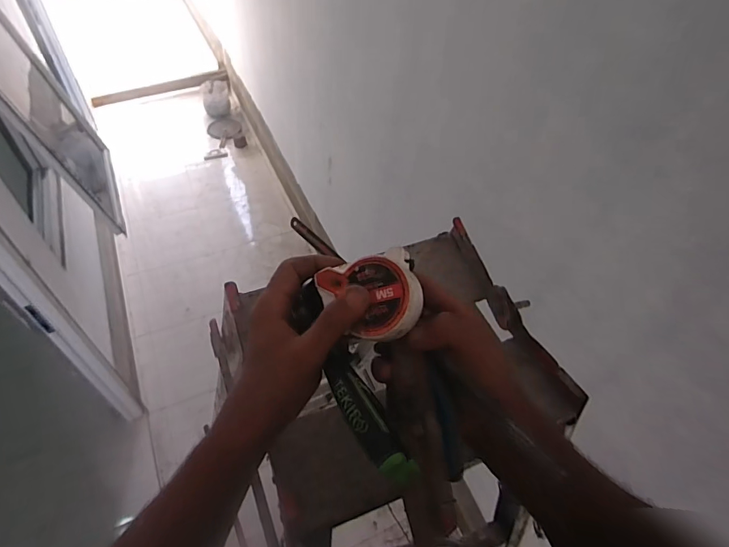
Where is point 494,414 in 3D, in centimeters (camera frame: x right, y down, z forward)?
(8.9, 9.6, 29.7)

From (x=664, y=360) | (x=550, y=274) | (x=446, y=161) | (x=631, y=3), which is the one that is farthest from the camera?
(x=446, y=161)

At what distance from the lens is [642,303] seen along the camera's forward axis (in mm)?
841

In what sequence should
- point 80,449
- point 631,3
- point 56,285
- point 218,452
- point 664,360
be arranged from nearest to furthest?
1. point 218,452
2. point 631,3
3. point 664,360
4. point 56,285
5. point 80,449

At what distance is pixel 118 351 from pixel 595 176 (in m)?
2.205

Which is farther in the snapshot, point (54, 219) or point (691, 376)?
point (54, 219)

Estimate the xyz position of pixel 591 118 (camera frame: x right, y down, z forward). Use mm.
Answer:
(436, -301, 842)

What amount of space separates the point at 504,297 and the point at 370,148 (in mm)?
1312

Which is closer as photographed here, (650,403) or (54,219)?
(650,403)

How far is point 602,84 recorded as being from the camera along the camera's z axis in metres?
0.804

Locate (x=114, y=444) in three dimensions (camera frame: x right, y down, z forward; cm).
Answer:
(-131.3, 89.1, 218.7)

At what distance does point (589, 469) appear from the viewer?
345 mm

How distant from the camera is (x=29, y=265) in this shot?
4.461ft

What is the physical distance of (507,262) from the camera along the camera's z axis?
116.7cm

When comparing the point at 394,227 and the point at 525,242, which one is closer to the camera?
the point at 525,242

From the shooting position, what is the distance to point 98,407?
7.041ft

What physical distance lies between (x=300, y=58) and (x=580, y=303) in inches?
73.64

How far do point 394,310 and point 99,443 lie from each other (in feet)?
8.046

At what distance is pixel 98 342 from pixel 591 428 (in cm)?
190.1

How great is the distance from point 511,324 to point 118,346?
2.249 m

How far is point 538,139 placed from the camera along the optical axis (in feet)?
3.257

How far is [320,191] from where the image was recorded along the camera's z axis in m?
2.423

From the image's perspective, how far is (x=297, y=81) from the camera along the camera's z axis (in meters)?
2.304
